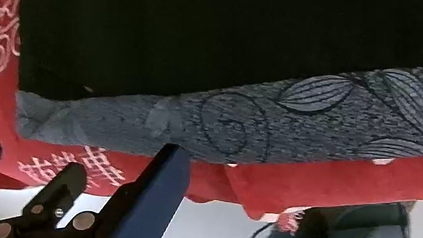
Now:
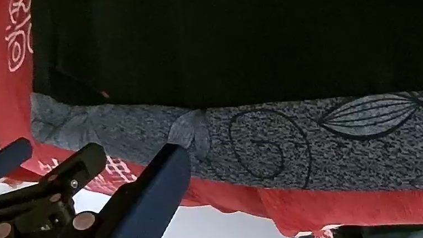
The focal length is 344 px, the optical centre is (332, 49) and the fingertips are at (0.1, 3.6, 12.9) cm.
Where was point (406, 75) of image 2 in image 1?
[346, 59]
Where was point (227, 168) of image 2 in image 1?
[197, 147]
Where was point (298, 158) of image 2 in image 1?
[258, 134]
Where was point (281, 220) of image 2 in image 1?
[246, 201]
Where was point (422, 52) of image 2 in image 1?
[357, 40]
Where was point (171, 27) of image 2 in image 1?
[149, 25]
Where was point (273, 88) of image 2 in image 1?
[234, 73]
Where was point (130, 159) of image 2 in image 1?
[111, 147]
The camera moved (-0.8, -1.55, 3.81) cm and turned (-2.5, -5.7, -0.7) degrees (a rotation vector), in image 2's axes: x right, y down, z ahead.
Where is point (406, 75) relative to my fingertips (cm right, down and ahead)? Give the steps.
In image 1: (346, 59)
Lens distortion: small
Without the rotation = (346, 59) rotated by (2.5, 5.7, 0.7) degrees = (380, 44)
Disparity in y = 44 - 75 = -31 px
Pixels from centre = 44 - 49 = -5 px
Depth = (focal length * move down - pixels from centre * move ahead) / disparity = (344 * (-1.55) - (-5) * 3.81) / (-31) = (-533.2 - (-19.05)) / (-31) = -514.15 / (-31) = 16.6 cm
Right of the camera = (x - centre x) * depth / focal length = (406 - 332) * 16.6 / 344 = 3.6 cm
Down from the camera = (y - centre y) * depth / focal length = (75 - 49) * 16.6 / 344 = 1.3 cm
Offset = (right, down, depth) - fingertips = (3.6, 1.3, 16.6) - (0.1, 3.6, 12.9) = (3.5, -2.3, 3.7) cm
Would the fingertips close on that exact spot? no
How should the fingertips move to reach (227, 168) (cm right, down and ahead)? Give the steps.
In image 1: (197, 147)
Lens distortion: significant, but it mostly cancels in the depth
Without the rotation = (197, 147) rotated by (2.5, 5.7, 0.7) degrees = (235, 127)
Disparity in y = 127 - 168 = -41 px
Pixels from centre = 127 - 49 = 78 px
Depth = (focal length * move down - pixels from centre * move ahead) / disparity = (344 * (-1.55) - 78 * 3.81) / (-41) = (-533.2 - 297.18) / (-41) = -830.38 / (-41) = 20.3 cm
Right of the camera ~ -6.7 cm
Down from the camera ~ 7.6 cm
Offset = (right, down, depth) - fingertips = (-6.7, 7.6, 20.3) - (0.1, 3.6, 12.9) = (-6.8, 4.0, 7.4) cm
Would the fingertips close on that exact spot? no
